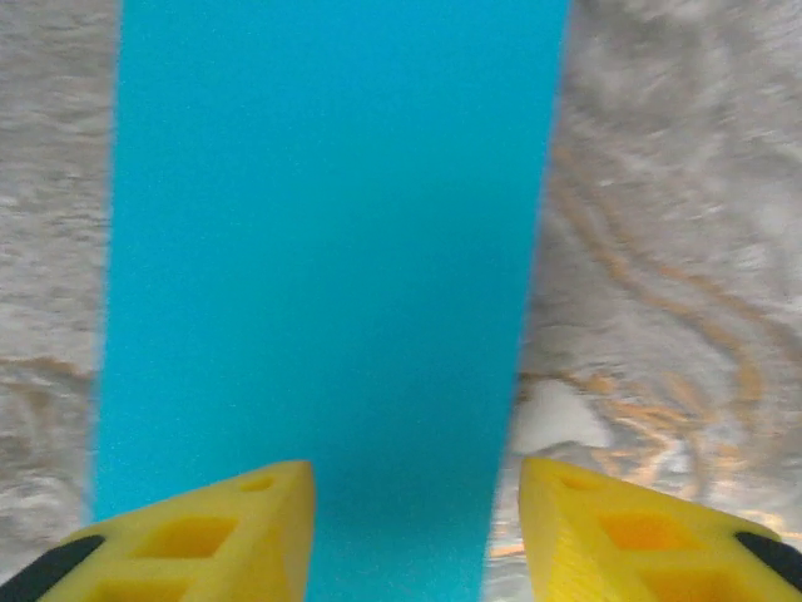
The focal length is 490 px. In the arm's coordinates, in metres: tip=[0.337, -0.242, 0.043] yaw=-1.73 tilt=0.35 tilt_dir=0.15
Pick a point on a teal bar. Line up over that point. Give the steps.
Teal bar: at (330, 162)
Going straight down, the gripper lands at: (424, 442)
Error right in the picture ≈ -0.020 m
Error up in the picture ≈ 0.064 m
Picture right, in the arm's axes = (cos(yaw), sin(yaw)) = (cos(-1.73), sin(-1.73)) = (-0.159, -0.987)
Picture up, in the arm's axes = (-sin(yaw), cos(yaw)) = (0.987, -0.159)
Move = error right × picture right + error up × picture up = -0.020 × (-0.159, -0.987) + 0.064 × (0.987, -0.159) = (0.066, 0.010) m
Target = tip + move = (0.337, -0.242) + (0.066, 0.010) = (0.403, -0.232) m
Length of the move = √(0.066² + 0.010²) = 0.067 m
Lined up to begin with (within 0.02 m)? 0.067 ≥ 0.02, so no
